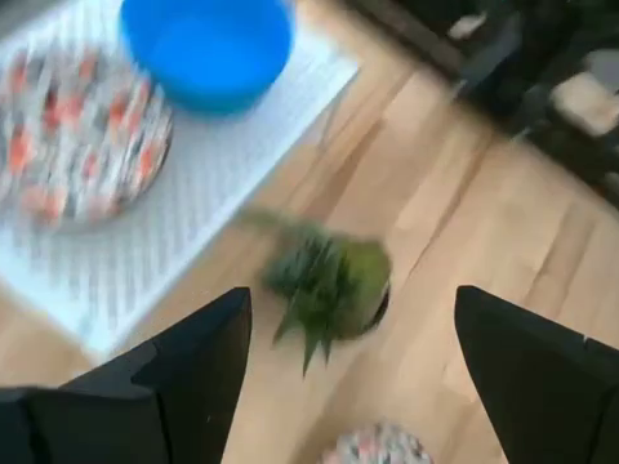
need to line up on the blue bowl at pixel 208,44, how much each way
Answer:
0.101 m left, 0.086 m up
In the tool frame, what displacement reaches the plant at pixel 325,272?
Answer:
0.006 m left, 0.096 m down, 0.230 m forward
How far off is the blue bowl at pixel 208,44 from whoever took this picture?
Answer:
0.334 m
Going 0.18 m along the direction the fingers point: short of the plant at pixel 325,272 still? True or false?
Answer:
true
